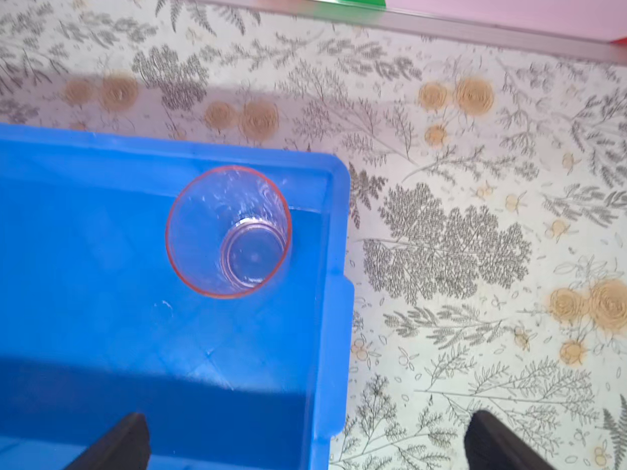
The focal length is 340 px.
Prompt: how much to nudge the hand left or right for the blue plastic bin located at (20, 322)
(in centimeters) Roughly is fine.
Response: left 26 centimetres

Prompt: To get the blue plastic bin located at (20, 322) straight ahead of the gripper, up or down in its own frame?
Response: down

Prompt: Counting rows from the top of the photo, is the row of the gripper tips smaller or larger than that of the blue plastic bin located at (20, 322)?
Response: larger

